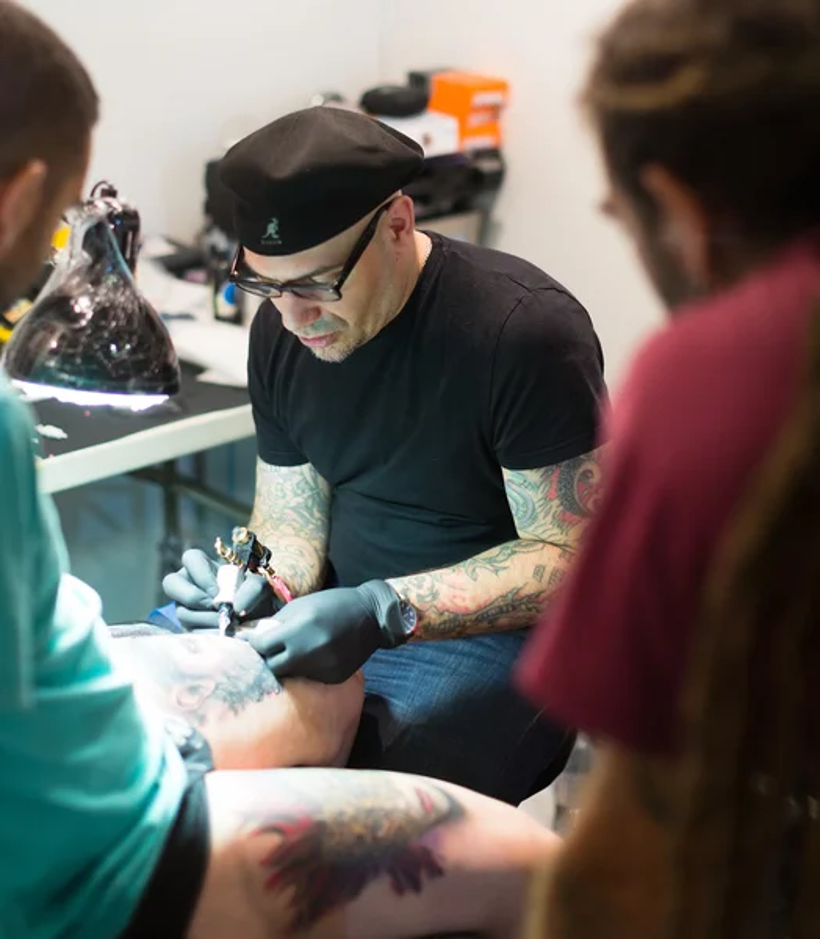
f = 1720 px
What distance separates the black-framed eyeglasses @ 304,285 from the orange box @ 471,105? Use meters. Round it. 1.2 m
